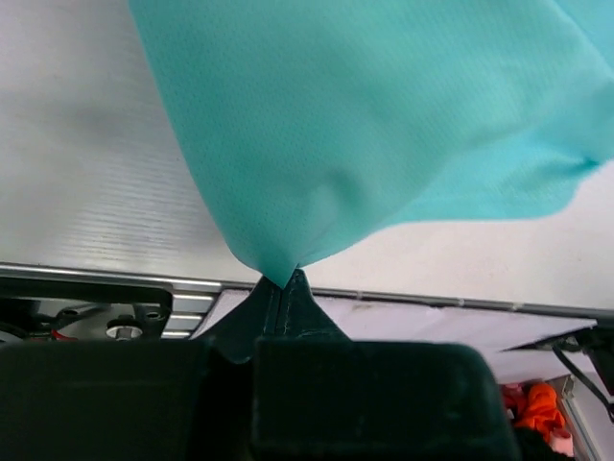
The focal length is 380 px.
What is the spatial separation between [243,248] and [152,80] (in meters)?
0.063

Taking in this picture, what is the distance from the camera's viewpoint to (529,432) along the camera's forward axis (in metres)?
0.680

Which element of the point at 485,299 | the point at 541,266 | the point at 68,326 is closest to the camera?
the point at 68,326

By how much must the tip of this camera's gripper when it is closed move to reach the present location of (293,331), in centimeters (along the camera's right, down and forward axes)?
(0.4, 0.5, -6.5)

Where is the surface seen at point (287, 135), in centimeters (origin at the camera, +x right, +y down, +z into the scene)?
(-0.4, -3.2, 12.2)

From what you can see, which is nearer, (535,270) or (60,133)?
(60,133)

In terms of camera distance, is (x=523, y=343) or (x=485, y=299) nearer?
(x=485, y=299)

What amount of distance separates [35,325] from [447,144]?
8.82 inches

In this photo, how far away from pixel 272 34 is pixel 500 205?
127 millimetres

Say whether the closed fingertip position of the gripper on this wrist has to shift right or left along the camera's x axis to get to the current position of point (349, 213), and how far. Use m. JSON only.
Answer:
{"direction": "right", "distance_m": 0.026}

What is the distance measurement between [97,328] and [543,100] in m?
0.243

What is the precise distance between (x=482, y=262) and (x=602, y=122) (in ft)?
0.378

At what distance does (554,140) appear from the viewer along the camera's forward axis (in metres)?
0.142

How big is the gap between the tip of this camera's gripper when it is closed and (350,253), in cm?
5.8

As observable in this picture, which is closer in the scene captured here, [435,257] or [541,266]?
[435,257]

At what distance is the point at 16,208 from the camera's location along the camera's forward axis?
137mm

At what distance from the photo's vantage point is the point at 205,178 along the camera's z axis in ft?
0.426

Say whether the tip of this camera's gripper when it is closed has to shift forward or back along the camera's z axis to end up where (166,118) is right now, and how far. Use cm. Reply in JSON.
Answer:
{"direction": "back", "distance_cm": 3.6}

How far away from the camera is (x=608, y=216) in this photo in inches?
8.10

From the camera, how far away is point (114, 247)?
0.541 ft

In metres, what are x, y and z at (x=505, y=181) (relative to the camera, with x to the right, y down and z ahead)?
(0.085, -0.022, 0.155)

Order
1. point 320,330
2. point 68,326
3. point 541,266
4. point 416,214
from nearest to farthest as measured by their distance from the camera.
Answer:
1. point 320,330
2. point 416,214
3. point 68,326
4. point 541,266

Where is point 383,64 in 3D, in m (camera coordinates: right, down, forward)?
(0.024, -0.048, 0.106)

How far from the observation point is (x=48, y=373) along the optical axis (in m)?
0.033

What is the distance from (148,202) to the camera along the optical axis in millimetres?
143

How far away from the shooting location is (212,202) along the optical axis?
13.6cm
